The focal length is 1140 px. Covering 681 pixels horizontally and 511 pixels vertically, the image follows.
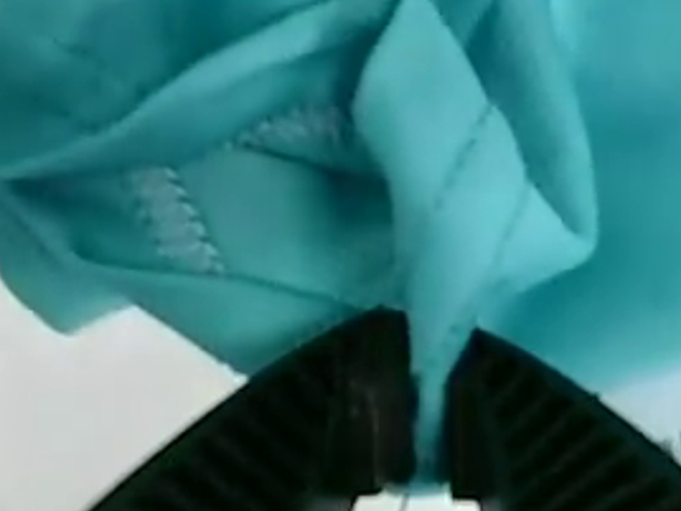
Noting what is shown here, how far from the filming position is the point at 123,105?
0.136 m

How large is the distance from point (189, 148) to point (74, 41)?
17 mm

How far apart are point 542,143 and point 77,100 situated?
0.177ft

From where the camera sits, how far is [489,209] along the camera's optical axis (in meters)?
0.128

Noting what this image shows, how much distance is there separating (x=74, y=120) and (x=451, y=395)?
0.054 metres

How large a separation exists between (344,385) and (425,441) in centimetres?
1.5

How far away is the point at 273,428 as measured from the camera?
4.36 inches

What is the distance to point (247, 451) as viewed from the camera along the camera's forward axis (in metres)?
0.108

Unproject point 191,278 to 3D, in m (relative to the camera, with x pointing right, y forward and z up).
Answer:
(-0.018, 0.142, -0.003)

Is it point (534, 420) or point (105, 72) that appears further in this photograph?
point (105, 72)

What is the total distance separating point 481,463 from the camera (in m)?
0.110

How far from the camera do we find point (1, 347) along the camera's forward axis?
171 mm

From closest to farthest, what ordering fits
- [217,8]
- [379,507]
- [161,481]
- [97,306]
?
[161,481]
[217,8]
[97,306]
[379,507]

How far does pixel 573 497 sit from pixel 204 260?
2.36 inches

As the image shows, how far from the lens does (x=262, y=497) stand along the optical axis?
0.102 meters

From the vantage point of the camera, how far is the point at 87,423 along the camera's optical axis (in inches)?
7.14

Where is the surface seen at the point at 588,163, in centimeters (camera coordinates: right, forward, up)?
(3.0, 13.7, 1.1)

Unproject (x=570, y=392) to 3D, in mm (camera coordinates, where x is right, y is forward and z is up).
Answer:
(23, 114, -14)

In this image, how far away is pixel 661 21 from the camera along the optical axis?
133 millimetres

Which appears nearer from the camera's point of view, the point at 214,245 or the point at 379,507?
the point at 214,245

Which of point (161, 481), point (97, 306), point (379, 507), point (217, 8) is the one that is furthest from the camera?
point (379, 507)

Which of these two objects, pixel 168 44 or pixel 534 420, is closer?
pixel 534 420

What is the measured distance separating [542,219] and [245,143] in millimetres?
36
